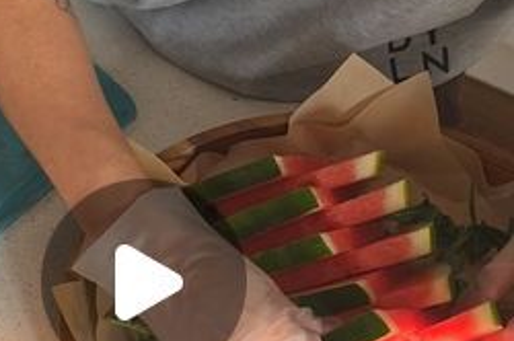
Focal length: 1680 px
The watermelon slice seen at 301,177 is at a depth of 100.1 centimetres.
